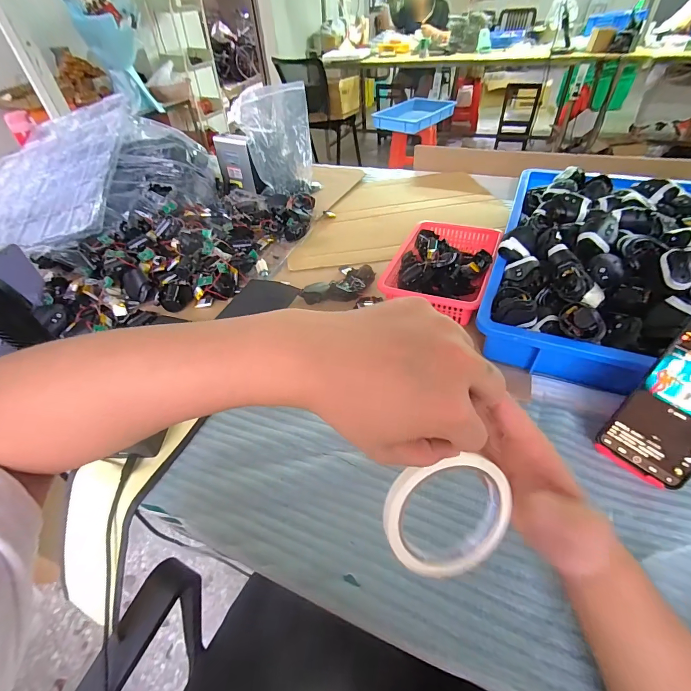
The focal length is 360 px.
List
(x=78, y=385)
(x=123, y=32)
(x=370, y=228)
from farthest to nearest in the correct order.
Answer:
(x=123, y=32)
(x=370, y=228)
(x=78, y=385)

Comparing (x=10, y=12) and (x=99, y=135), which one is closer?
(x=99, y=135)

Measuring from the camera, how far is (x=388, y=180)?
1.08 metres

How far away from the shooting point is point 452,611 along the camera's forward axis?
31.9cm

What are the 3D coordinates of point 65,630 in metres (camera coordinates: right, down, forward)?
(-0.780, 0.794, 0.992)

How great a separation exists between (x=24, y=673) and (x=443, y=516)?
1355mm

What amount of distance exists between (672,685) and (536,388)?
30.9cm

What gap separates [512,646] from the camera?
0.971ft

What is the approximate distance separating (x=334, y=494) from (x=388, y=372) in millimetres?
255

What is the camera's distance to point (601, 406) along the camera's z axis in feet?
1.45

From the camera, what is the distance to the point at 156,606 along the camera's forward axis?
475mm

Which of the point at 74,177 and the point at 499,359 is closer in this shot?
the point at 499,359

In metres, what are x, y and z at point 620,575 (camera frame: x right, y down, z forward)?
(0.174, 0.146, 0.225)

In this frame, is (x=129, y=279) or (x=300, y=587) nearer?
(x=300, y=587)

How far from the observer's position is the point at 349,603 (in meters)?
0.32

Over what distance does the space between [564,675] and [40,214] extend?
118.8 centimetres

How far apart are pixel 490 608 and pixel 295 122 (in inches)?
40.50

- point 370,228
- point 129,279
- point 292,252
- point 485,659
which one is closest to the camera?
point 485,659

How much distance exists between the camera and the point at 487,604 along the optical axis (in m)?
0.32

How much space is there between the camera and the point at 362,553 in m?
0.35

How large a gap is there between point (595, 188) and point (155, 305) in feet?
2.74

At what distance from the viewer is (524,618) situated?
30.4cm

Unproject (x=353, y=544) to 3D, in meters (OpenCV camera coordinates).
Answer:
(0.008, 0.199, 0.357)
